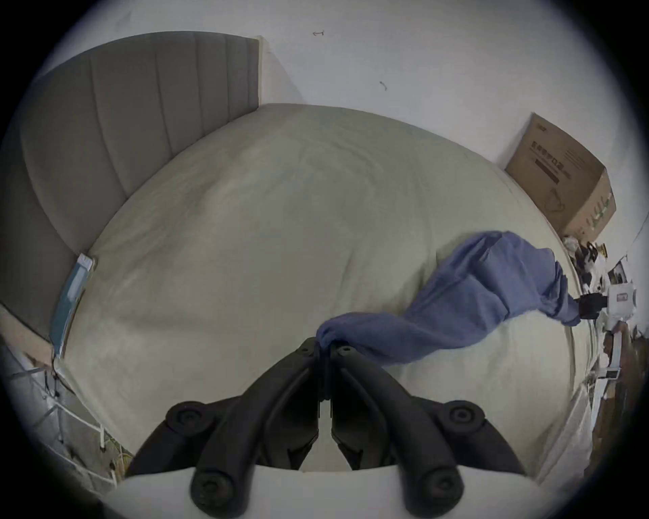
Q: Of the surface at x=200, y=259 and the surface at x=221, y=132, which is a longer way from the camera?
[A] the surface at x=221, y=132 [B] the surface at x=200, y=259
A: [A]
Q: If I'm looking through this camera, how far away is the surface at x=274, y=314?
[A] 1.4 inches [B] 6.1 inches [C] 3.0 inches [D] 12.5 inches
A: [B]
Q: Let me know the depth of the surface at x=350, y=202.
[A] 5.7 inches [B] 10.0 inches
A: [B]
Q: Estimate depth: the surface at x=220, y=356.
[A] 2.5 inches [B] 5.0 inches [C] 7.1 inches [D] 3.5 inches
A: [B]
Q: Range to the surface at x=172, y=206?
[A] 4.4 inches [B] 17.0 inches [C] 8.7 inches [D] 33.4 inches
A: [C]
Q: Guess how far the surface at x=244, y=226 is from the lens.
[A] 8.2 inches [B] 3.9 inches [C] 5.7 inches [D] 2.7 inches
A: [A]
